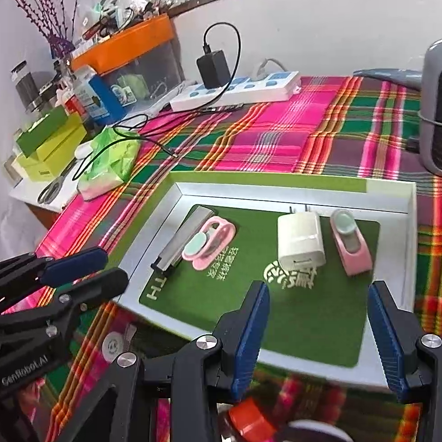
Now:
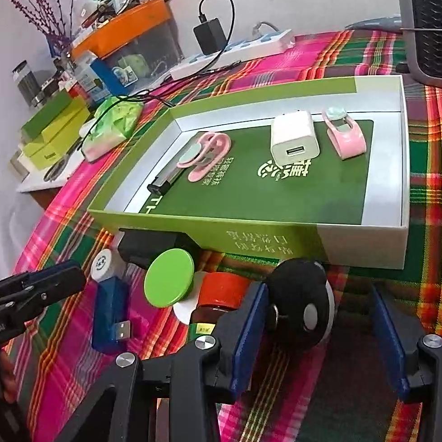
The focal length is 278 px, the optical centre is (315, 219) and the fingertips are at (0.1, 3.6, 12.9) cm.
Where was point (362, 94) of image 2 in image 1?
[372, 194]
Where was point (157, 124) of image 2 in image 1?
[158, 188]
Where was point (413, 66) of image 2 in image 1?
[425, 152]
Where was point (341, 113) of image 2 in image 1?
[349, 226]
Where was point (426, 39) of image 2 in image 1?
out of view
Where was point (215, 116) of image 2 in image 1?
[218, 188]
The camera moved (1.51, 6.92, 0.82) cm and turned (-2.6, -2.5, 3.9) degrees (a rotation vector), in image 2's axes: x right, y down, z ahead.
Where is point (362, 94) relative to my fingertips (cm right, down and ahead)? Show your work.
Same point in image 1: (372, 194)
Lens distortion: too large to triangulate
Estimated depth ≈ 20.6 cm
Right of the camera ≈ 3.8 cm
Down from the camera ≈ -10.1 cm
Offset = (right, down, depth) − fingertips = (3.8, -10.1, 20.6) − (0.1, 3.6, 12.9) = (3.7, -13.7, 7.7) cm
Between the fingers? no
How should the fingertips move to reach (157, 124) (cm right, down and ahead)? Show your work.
Same point in image 1: (158, 188)
Lens distortion: too large to triangulate
Estimated depth ≈ 24.4 cm
Right of the camera ≈ -16.6 cm
Down from the camera ≈ -10.0 cm
Offset = (right, down, depth) − fingertips = (-16.6, -10.0, 24.4) − (0.1, 3.6, 12.9) = (-16.7, -13.6, 11.5) cm
Between the fingers? no
